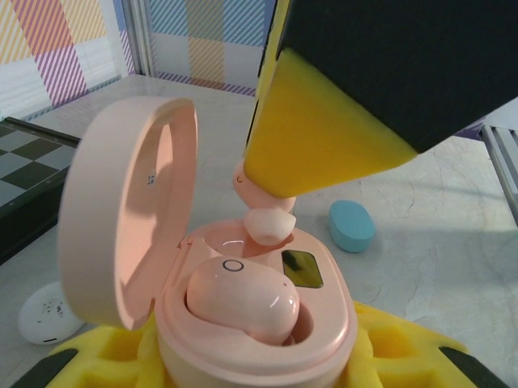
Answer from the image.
3D distance between the lid seen at [121, 145] and the earbud seen at [239, 294] ... 1.2 in
depth reading for the lid seen at [121, 145] ... 1.8 in
length of the earbud seen at [239, 294] ... 0.8 in
